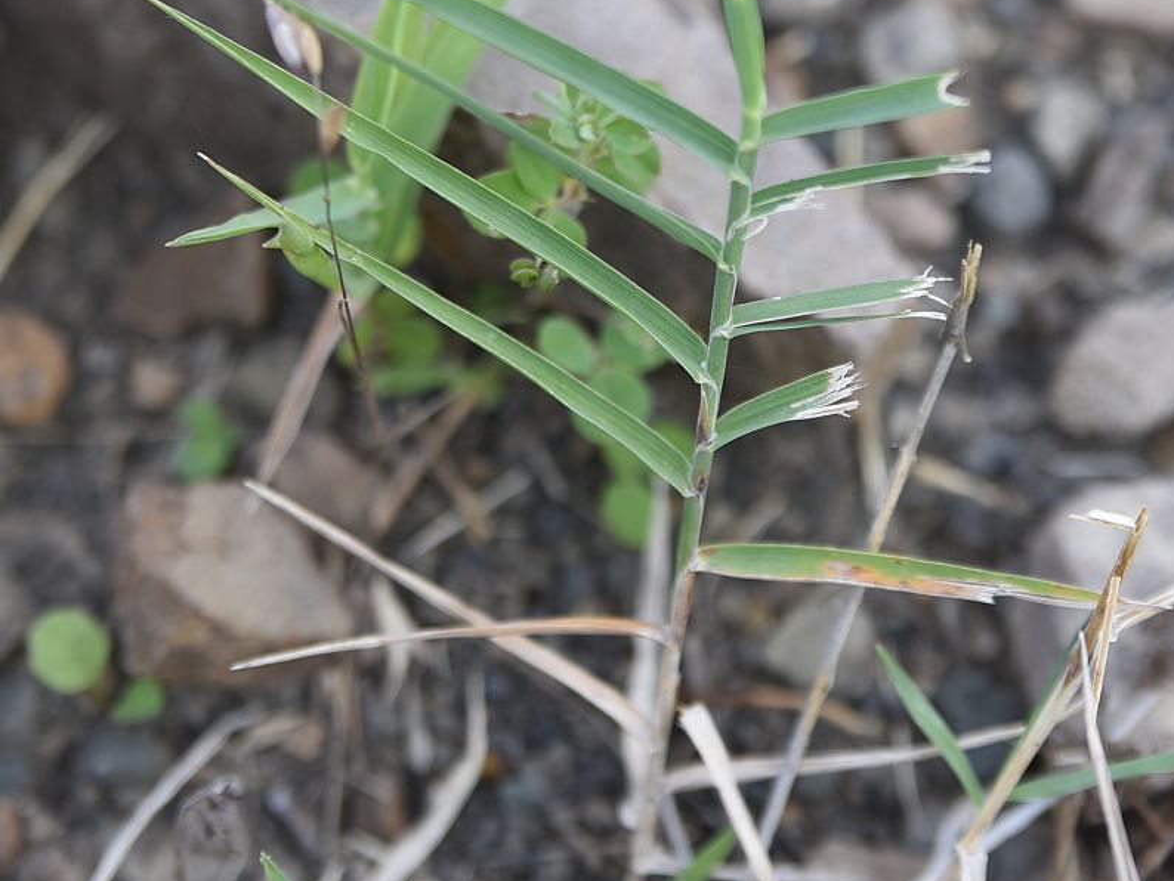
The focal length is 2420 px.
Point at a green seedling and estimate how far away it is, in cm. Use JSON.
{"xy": [606, 284], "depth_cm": 26.8}
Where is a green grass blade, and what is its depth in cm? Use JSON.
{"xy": [473, 201], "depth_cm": 26.7}
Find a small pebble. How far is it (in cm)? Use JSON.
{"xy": [1137, 367], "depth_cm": 37.5}
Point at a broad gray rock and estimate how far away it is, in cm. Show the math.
Pixel: (1167, 646)
Endpoints: (1140, 482), (1152, 751)
Size in pixels = √((1152 - 1140)² + (751 - 482)²) = 269 px
Real size ≈ 3.8 cm
Distance = focal length · real size / size in pixels = 2420 · 3.8 / 269 = 34.2 cm
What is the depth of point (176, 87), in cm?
36.7
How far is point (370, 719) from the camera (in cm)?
33.9
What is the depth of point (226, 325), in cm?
36.7
